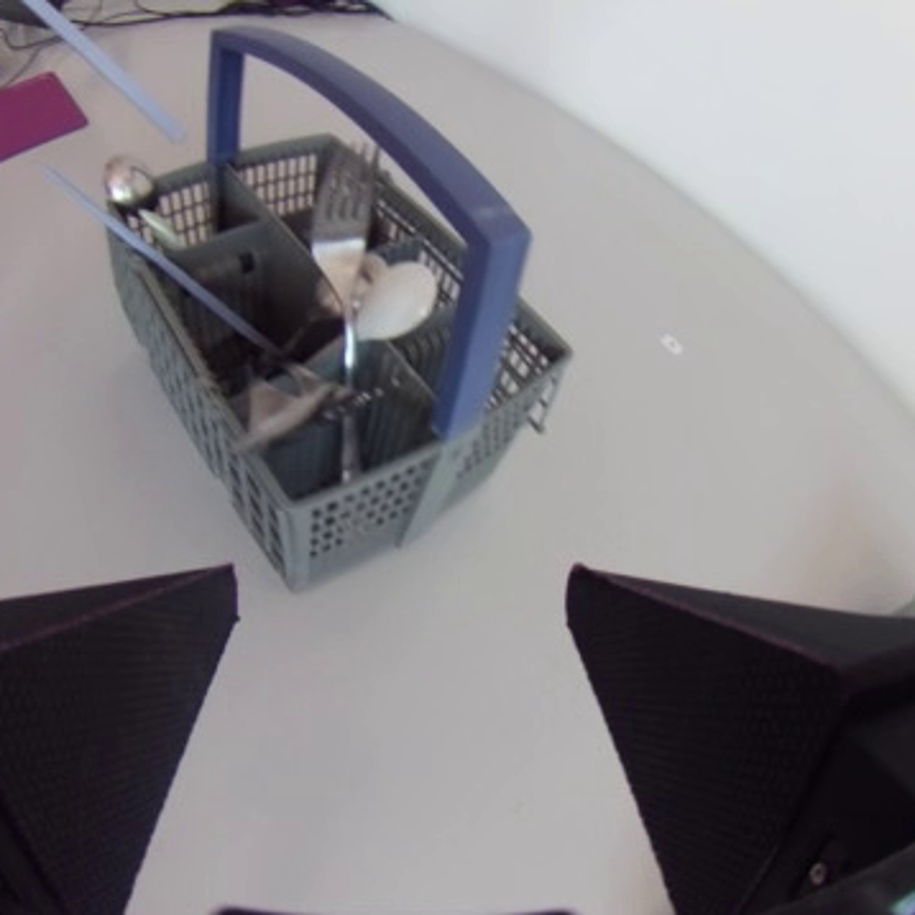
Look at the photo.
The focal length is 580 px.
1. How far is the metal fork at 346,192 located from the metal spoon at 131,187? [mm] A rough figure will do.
145 mm.
